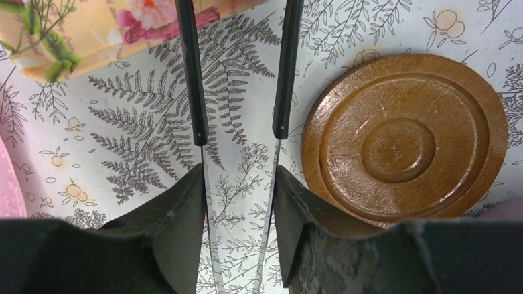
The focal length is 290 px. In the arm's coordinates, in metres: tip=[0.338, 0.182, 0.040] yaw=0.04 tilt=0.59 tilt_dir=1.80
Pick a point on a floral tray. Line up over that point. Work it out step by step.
Floral tray: at (74, 19)
Going straight down, the gripper lands at: (247, 149)
Gap right in the image ≈ -0.101 m
Gap up in the image ≈ 0.078 m
Image right, in the arm's axes = (cos(yaw), sin(yaw)) = (cos(0.04), sin(0.04)) = (0.999, 0.040)
Image up, in the arm's axes = (-sin(yaw), cos(yaw)) = (-0.040, 0.999)
Move = gap right × image right + gap up × image up = -0.101 × (0.999, 0.040) + 0.078 × (-0.040, 0.999) = (-0.104, 0.074) m
New position = tip + move = (0.338, 0.182) + (-0.104, 0.074) = (0.234, 0.256) m
Length of the move = √((-0.104)² + 0.074²) = 0.128 m
Lined up already (within 0.02 m)? 0.128 ≥ 0.02, so no
